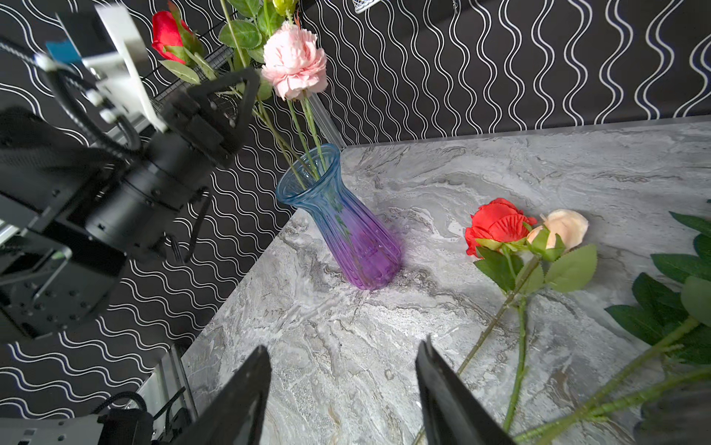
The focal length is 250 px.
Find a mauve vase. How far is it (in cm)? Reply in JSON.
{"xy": [364, 247], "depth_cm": 36.4}
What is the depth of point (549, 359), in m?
0.257
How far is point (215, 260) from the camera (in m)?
0.670
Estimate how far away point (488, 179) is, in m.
0.442
